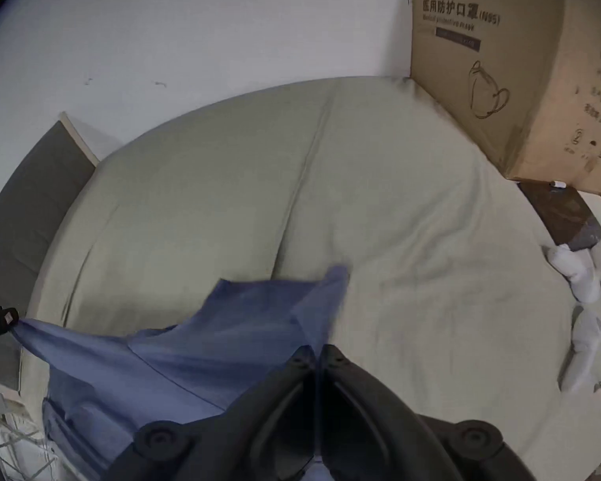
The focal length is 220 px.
Query: At what distance from the camera does pixel (273, 193) appear in centimeters? Just the number.
Result: 36.8
Query: At what distance from the camera does pixel (183, 190) appear in centimeters? Just the number.
Result: 43.8
Query: At what distance from the camera does pixel (355, 278) appear in centimeters? Just the number.
Result: 25.8
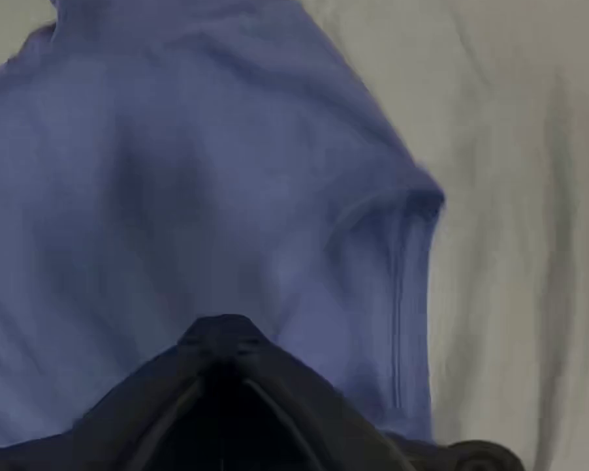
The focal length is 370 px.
Query: At what distance from the camera does pixel (458, 179) appear in centimeters? Just the number.
Result: 19.7
Query: At what distance from the camera does pixel (508, 13) appear in centimeters? Just the number.
Result: 23.7
Query: At what distance from the camera does pixel (465, 199) appear in centimeters? Just the number.
Result: 19.3
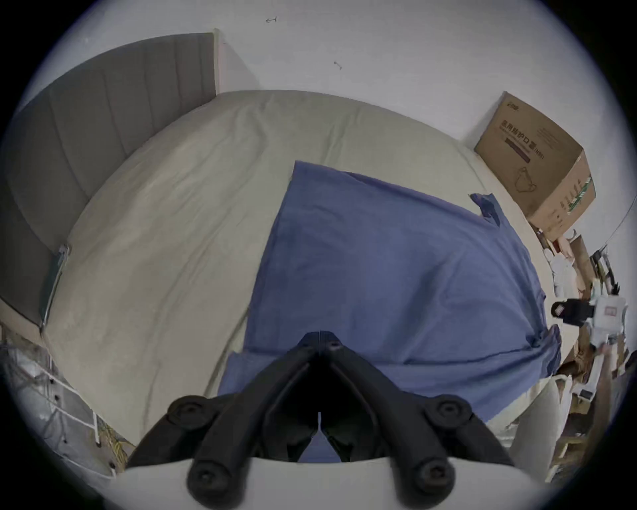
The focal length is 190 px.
Query: At what distance from the camera does pixel (227, 103) appear in centimeters? Just the number.
Result: 51.0
Query: At what distance from the camera does pixel (156, 286) appear in centimeters? Just the number.
Result: 16.5
Query: At what distance from the camera does pixel (460, 229) appear in centimeters? Just the number.
Result: 28.9
